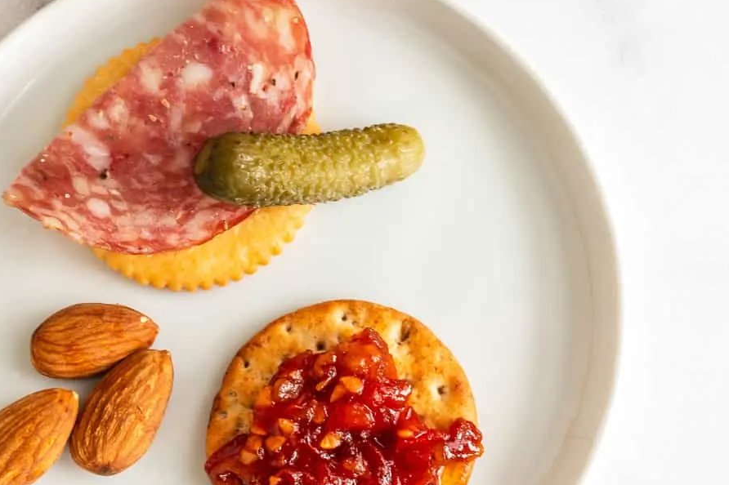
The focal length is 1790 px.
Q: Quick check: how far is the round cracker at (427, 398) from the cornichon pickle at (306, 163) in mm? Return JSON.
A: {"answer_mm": 55}
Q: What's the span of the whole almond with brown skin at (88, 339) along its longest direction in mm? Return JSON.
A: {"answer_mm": 23}
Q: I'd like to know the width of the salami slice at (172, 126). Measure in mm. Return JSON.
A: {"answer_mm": 34}
